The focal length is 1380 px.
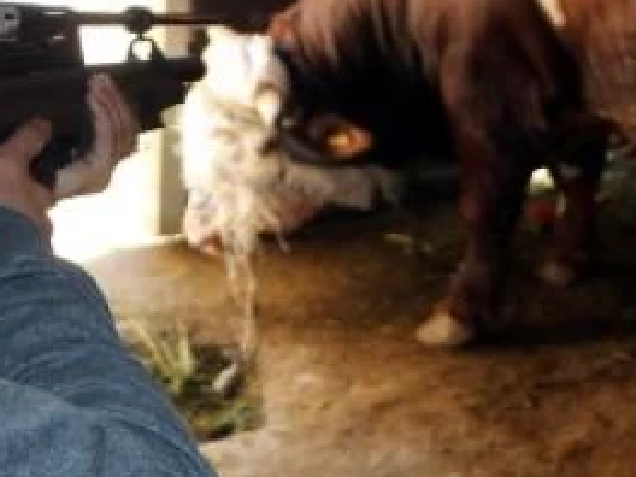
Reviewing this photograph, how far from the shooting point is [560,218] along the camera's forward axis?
5.18 m

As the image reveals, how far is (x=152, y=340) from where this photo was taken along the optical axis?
4.57m

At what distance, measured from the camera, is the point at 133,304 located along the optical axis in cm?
487

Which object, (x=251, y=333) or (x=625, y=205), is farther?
(x=625, y=205)

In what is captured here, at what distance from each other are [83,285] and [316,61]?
3.64 m

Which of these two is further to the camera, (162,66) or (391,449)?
(391,449)

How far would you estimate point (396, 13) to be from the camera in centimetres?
471

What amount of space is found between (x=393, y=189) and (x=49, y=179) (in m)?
3.61

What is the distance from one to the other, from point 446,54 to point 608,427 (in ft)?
4.18

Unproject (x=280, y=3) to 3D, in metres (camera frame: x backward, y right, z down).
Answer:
(-5.45, -0.15, -0.93)

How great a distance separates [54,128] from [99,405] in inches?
21.8

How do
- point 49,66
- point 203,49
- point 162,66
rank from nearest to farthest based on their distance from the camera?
point 49,66 < point 162,66 < point 203,49

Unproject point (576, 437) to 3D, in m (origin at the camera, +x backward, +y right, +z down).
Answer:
(-4.12, 0.74, 0.57)

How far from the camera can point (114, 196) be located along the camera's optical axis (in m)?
5.89

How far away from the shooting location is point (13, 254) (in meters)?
1.26

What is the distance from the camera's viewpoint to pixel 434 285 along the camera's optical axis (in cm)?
516

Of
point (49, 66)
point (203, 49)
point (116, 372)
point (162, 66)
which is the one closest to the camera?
point (116, 372)

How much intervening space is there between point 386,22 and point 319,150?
0.51 metres

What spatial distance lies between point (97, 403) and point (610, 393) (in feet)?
11.3

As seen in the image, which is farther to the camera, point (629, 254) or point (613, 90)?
point (629, 254)

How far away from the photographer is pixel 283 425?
4.16 m

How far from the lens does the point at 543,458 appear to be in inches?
158

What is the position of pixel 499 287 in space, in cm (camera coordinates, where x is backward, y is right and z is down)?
(-470, 60, 16)
